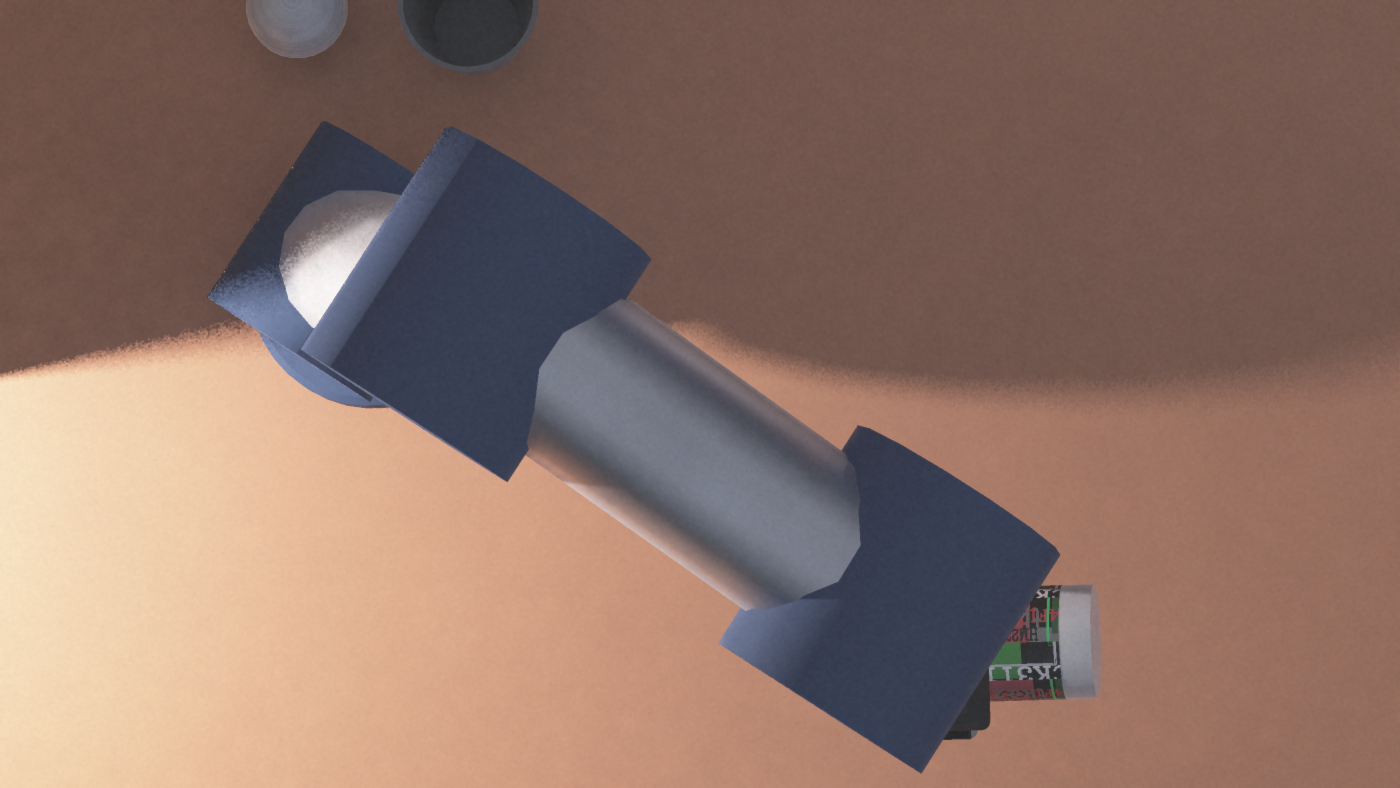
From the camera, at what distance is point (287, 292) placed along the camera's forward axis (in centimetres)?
187.1

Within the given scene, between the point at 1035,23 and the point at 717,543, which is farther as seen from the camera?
the point at 1035,23

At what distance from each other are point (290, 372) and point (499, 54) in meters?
0.218

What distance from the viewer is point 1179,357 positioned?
6.874 ft

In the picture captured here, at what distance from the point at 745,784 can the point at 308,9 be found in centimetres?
49.7

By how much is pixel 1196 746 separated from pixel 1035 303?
266 mm

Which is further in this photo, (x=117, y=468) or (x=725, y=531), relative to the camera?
(x=117, y=468)

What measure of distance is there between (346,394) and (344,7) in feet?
0.713

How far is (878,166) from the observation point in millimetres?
2102

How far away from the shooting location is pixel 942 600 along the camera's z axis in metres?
1.511

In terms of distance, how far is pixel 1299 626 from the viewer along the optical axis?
6.842ft

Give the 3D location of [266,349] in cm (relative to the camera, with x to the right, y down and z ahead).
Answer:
(-24.5, -2.5, 209.4)

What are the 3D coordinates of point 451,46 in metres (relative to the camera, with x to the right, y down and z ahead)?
(-0.141, -0.197, 2.101)

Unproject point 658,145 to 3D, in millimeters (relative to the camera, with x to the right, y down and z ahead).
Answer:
(-24, -141, 2102)

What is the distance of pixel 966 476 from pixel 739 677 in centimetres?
17.1

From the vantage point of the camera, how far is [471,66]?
201.5cm

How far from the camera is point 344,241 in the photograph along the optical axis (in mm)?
1675

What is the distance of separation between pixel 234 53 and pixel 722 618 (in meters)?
0.424

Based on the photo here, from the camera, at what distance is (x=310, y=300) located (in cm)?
177.5

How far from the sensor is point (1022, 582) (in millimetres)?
1531
